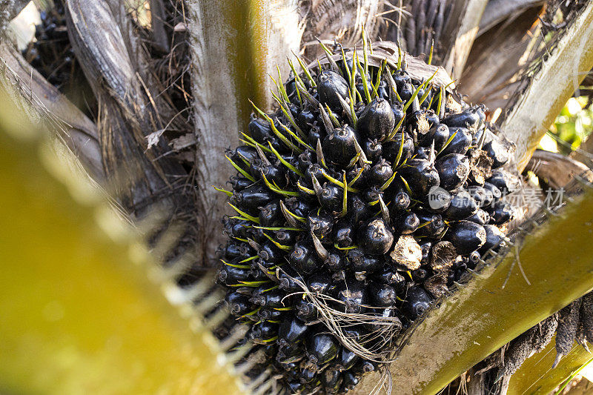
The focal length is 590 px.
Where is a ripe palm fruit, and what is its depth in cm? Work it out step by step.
Position in the image: (376, 119)
Opposite edges: (366, 135), (388, 101)
Apparent size = √((388 − 366)² + (135 − 101)²) = 40 px
Real size ≈ 4.0 cm
Depth = focal length × real size / apparent size = 590 × 4.0 / 40 = 59.0 cm
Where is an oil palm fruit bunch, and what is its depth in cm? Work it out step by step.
Position in the image: (356, 215)
Opposite edges: (276, 375), (428, 75)
Apparent size = √((428 − 276)² + (375 − 75)²) = 336 px
Real size ≈ 35.3 cm
Depth = focal length × real size / apparent size = 590 × 35.3 / 336 = 62.0 cm
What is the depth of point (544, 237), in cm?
47.8
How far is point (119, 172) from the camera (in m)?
0.848
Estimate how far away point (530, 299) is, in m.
0.509
